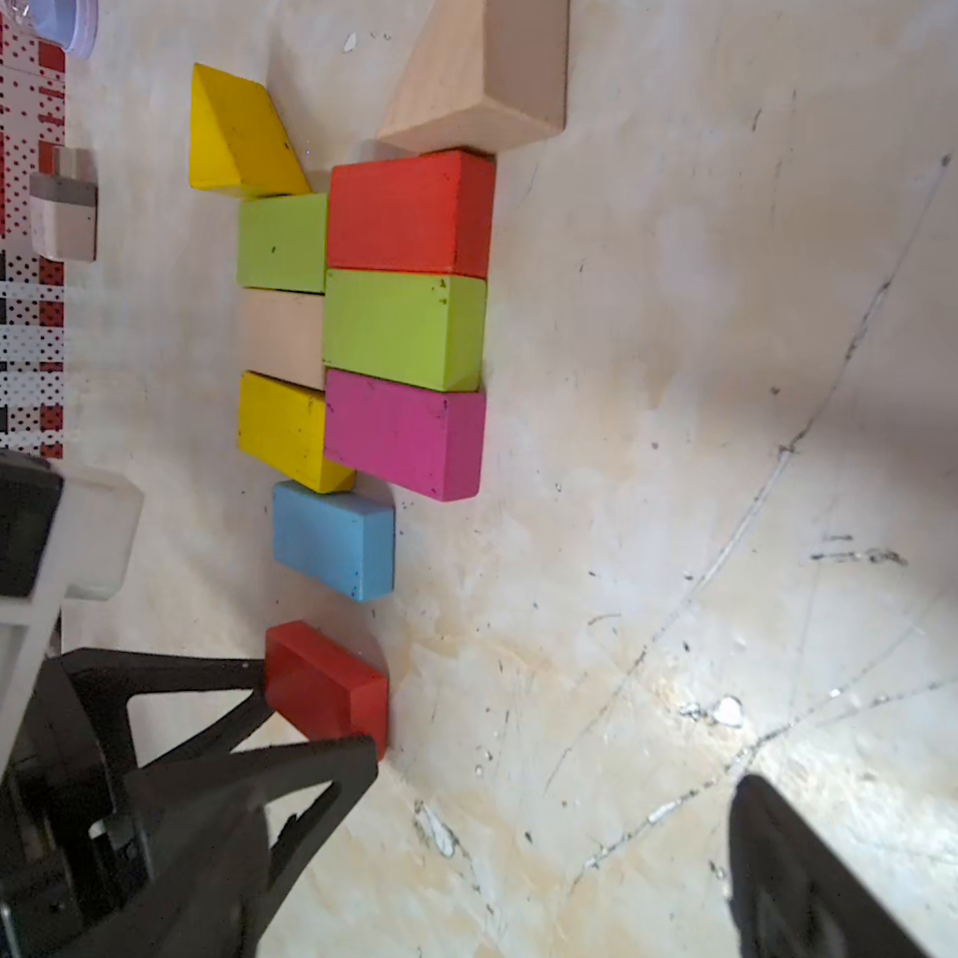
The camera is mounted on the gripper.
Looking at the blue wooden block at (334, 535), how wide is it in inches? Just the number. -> 1.2
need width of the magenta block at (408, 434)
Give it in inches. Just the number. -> 1.1
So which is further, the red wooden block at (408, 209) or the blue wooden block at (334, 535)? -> blue wooden block
